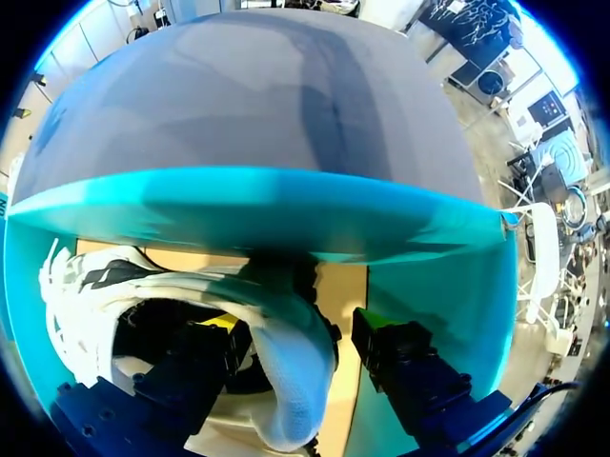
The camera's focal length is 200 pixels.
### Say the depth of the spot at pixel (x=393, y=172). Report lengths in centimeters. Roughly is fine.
20cm

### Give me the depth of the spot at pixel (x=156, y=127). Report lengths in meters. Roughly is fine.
0.18m

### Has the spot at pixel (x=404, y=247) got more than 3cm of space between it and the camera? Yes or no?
yes

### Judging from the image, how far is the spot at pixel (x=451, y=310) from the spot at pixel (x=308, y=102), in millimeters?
247mm

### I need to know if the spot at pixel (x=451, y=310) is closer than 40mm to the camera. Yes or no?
no

